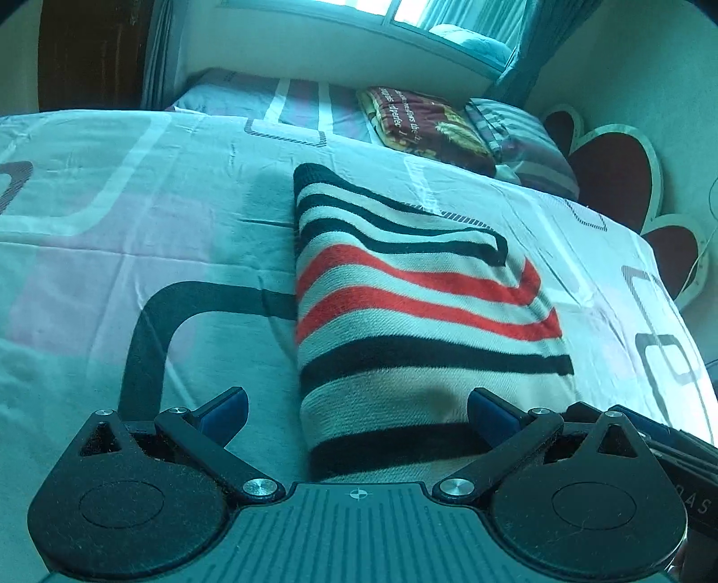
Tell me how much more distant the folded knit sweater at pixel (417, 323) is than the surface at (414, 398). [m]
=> Roughly 0.028m
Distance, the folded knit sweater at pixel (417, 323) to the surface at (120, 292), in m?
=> Roughly 0.192m
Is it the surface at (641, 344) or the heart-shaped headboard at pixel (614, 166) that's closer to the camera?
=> The surface at (641, 344)
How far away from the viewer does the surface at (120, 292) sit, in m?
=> Roughly 0.184m
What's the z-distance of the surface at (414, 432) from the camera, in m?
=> Roughly 0.144m
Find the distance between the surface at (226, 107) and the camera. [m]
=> Roughly 0.995m
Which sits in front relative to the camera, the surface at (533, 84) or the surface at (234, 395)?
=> The surface at (234, 395)
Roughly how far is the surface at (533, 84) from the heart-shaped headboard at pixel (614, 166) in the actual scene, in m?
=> Roughly 0.704m
